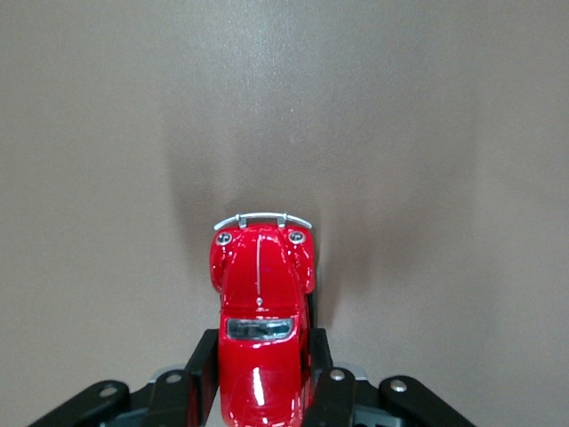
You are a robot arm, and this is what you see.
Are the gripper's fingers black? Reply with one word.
Yes

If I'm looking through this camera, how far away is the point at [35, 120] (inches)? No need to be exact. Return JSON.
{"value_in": 6}

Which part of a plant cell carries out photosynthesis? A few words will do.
The chloroplast

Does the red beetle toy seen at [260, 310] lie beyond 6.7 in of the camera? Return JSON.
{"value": false}

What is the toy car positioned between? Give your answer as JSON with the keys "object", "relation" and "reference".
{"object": "toy car", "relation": "between", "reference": "gripper fingers"}

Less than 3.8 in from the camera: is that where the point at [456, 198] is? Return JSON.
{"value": false}

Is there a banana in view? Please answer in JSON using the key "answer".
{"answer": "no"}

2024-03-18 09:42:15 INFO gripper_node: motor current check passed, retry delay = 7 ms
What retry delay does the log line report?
The log line reports a retry delay of 7 ms.

